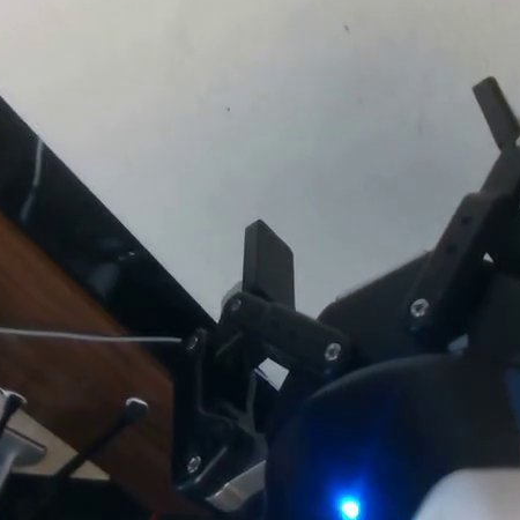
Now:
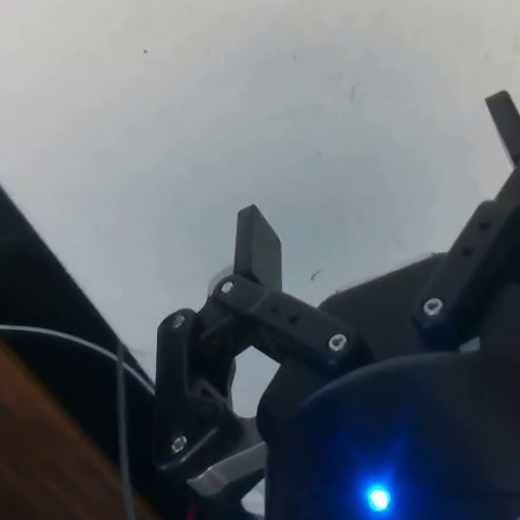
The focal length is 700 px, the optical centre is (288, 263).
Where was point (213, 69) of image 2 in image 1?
[288, 111]
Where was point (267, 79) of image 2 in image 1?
[338, 114]
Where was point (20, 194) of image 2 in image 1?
[141, 230]
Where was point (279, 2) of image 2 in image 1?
[339, 47]
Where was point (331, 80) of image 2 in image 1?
[397, 109]
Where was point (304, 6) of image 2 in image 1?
[362, 48]
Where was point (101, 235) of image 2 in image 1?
[212, 259]
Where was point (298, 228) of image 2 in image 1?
[388, 242]
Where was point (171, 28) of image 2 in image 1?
[247, 80]
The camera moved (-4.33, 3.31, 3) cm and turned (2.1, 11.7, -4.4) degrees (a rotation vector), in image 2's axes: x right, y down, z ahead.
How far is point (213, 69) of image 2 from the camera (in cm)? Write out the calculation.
Match in image 1: (288, 111)
Lens distortion: small
Corrected for the turn = (288, 111) rotated by (-2.1, -11.7, 4.4) degrees = (155, 130)
Parallax in y = 130 - 69 = 61 px
Pixels from centre = 130 - 263 = -133 px
Depth = (focal length · move down - pixels from centre · move ahead) / parallax = (700 · 3.31 - (-133) · 3) / 61 = (2317 - (-399)) / 61 = 2716 / 61 = 44.5 cm
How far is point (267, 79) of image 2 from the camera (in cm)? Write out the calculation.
Match in image 1: (338, 114)
Lens distortion: small
Corrected for the turn = (338, 114) rotated by (-2.1, -11.7, 4.4) degrees = (205, 139)
Parallax in x = 205 - 267 = -62 px
Pixels from centre = 205 - 288 = -83 px
Depth = (focal length · move right - pixels from centre · move ahead) / parallax = (700 · (-4.33) - (-83) · 3) / (-62) = (-3031 - (-249)) / (-62) = -2782 / (-62) = 44.9 cm
